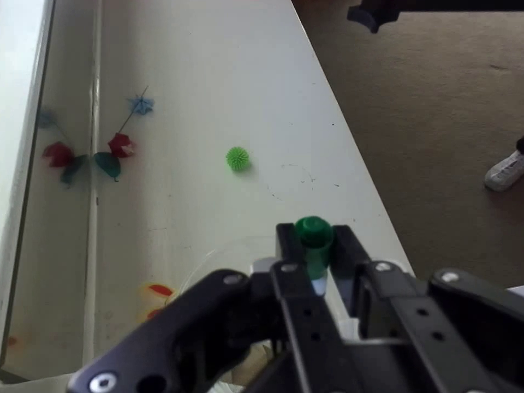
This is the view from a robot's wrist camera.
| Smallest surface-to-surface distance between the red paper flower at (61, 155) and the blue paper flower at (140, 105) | 5.3in |
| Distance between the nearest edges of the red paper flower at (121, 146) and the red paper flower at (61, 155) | 2.4in |
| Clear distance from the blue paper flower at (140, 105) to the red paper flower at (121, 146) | 2.9in |
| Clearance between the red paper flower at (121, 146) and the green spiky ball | 6.4in |
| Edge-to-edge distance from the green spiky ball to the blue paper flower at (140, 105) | 7.6in |
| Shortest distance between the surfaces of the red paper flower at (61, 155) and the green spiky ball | 10.2in |
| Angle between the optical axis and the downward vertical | 34 deg |
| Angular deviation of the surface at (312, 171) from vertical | 90 deg |
